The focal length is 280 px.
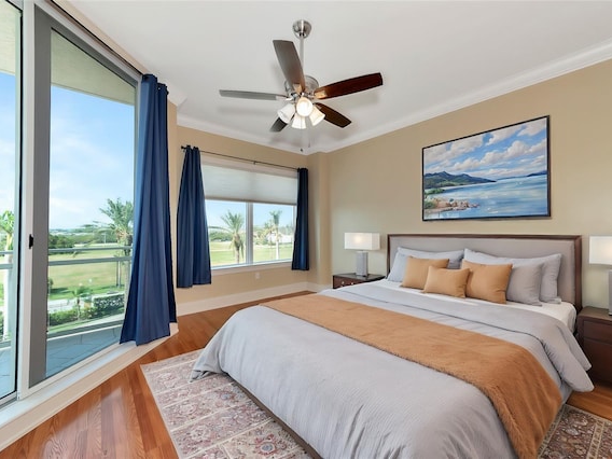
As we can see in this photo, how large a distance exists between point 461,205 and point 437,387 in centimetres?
280

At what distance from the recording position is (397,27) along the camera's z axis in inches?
90.6

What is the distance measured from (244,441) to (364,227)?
3.56m

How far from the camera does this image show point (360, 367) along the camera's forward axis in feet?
4.60

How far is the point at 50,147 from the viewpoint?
6.84ft

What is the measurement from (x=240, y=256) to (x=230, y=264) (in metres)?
0.23

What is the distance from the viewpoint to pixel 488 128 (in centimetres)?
324

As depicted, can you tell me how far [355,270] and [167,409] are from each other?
11.3 feet

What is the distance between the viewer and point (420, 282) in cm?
309

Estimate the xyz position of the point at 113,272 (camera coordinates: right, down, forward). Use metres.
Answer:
(-1.96, 0.43, 2.89)

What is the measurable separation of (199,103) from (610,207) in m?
4.52

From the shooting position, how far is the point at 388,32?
7.75ft

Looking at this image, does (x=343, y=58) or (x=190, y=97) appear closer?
(x=343, y=58)

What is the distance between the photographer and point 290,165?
5.42 m

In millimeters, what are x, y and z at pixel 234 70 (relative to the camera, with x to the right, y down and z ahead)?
(-749, -1664, 2955)

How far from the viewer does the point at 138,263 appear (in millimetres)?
2761

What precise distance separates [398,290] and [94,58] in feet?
11.9

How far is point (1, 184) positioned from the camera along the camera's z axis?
6.22 ft

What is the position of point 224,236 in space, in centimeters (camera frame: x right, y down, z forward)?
(-136, 12, 471)

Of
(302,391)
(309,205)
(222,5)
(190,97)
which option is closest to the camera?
(302,391)

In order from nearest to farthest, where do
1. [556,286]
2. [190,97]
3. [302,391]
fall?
1. [302,391]
2. [556,286]
3. [190,97]

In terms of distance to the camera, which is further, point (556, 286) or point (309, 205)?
point (309, 205)

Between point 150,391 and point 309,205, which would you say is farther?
point 309,205
